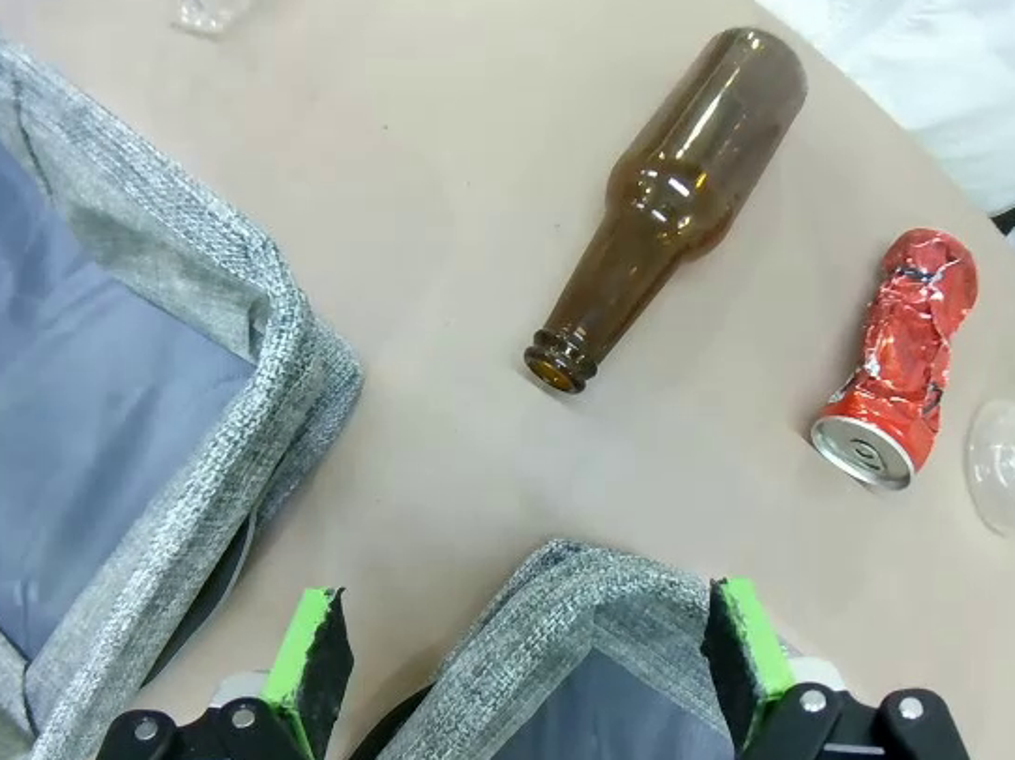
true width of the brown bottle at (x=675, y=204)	5.2cm
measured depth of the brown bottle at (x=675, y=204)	25.3cm
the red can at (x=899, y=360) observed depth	27.2cm
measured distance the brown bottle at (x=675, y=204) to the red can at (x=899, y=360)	12.6cm
